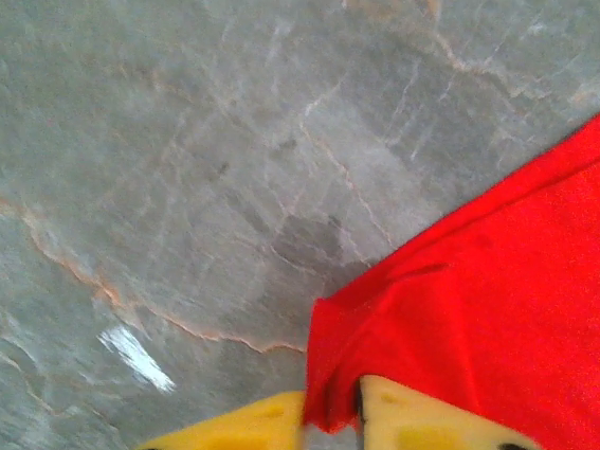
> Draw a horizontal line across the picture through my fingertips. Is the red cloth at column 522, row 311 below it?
No.
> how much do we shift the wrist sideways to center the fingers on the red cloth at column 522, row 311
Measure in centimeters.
Maybe 6.6 centimeters to the right.
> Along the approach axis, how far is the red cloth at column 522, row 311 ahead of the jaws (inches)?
2.0 inches or so.
